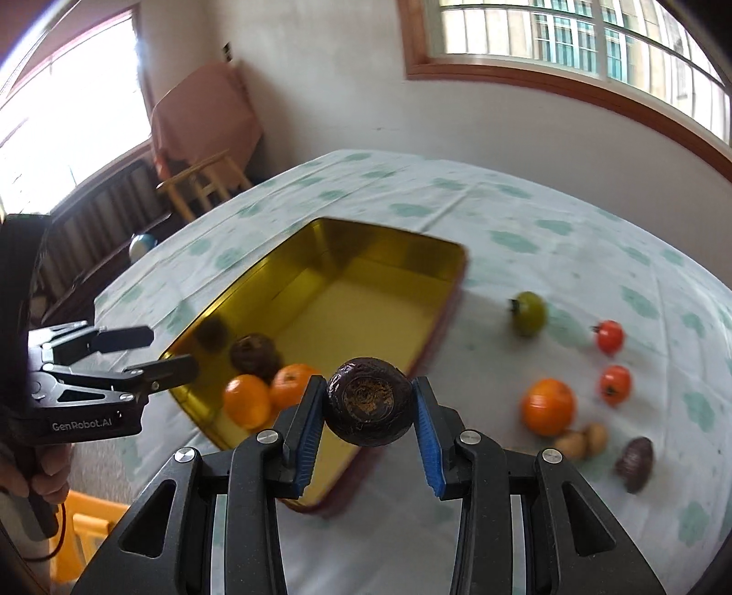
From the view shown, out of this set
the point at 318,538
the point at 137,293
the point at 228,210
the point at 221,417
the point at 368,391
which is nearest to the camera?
the point at 368,391

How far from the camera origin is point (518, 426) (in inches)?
6.47

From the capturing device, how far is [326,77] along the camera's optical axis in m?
1.108

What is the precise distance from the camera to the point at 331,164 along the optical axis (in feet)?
2.011

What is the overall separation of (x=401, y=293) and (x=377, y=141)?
47.95 inches

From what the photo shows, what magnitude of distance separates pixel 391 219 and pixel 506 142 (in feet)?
2.505

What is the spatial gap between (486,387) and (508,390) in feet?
0.059

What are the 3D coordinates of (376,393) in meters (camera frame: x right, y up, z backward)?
(0.004, -0.032, -0.105)

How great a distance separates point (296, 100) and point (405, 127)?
859 mm

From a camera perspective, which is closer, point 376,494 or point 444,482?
point 444,482

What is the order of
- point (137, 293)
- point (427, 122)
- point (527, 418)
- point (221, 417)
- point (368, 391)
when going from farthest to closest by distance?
point (427, 122), point (137, 293), point (221, 417), point (527, 418), point (368, 391)

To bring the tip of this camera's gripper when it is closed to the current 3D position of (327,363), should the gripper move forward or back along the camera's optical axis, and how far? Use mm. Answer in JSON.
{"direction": "forward", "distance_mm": 95}

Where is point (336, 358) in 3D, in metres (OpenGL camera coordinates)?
(-0.025, -0.039, -0.227)

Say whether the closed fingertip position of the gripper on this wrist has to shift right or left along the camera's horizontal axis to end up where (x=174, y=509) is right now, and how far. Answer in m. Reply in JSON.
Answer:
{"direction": "left", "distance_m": 0.047}

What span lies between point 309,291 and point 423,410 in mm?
216

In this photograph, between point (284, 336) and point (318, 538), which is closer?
point (318, 538)

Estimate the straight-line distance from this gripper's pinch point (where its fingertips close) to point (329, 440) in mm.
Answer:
77

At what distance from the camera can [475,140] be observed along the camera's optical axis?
2.818 feet

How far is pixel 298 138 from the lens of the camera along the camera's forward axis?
1.584 metres

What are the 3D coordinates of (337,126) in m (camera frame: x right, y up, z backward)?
(-0.158, 0.999, -1.298)

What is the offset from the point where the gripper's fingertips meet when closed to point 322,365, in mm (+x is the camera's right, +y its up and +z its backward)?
(-37, -8, -94)

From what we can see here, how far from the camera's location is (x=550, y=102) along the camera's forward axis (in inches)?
22.38

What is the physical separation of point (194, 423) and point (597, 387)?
0.983 ft

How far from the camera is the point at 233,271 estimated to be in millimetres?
339

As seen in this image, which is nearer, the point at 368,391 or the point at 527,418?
the point at 368,391

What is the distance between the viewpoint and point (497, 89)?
0.664 meters

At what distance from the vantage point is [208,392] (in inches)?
8.34
